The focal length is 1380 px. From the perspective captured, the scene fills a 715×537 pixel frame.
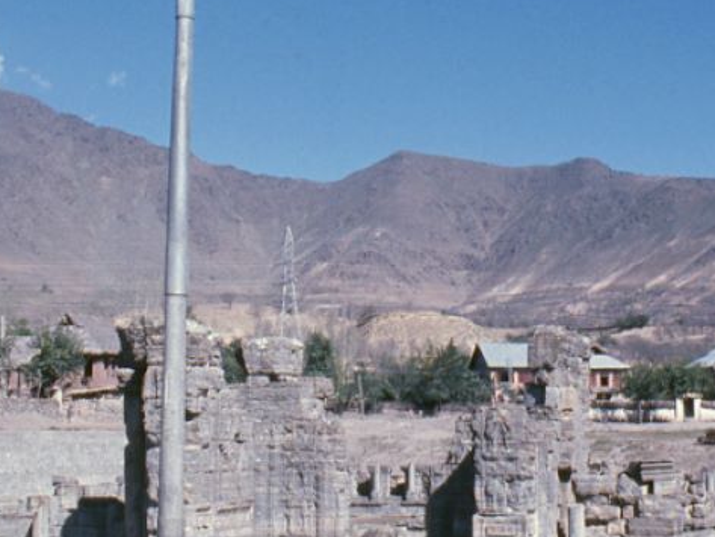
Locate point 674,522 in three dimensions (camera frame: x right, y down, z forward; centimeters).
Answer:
(481, 386, 2059)

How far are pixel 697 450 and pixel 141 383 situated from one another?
3457 cm

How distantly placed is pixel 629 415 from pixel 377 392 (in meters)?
14.5

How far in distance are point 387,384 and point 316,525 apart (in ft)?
180

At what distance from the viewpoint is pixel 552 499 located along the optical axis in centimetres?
2185

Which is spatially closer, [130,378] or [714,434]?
[130,378]

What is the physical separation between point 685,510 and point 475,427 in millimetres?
7755

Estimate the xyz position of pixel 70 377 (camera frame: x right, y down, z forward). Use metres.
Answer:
(-15.34, 5.85, 75.53)

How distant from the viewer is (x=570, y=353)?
26583 mm

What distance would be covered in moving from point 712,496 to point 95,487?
14.8 meters

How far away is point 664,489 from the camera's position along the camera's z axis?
102 feet

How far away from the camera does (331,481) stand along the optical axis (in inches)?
909

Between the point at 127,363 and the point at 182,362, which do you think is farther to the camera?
the point at 127,363

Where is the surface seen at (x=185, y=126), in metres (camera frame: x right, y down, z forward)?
(-1.48, -1.23, 12.10)

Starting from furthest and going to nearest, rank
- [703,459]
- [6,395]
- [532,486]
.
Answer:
[6,395] → [703,459] → [532,486]

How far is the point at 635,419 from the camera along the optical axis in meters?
71.3

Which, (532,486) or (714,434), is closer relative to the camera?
(532,486)

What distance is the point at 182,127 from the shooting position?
1207cm

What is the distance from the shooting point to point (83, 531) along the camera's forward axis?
83.1 ft

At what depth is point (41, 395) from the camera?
7412cm

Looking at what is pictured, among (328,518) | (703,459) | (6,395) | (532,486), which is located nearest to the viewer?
(532,486)

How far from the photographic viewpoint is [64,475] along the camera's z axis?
47.2 meters

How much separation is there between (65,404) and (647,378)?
31354 millimetres
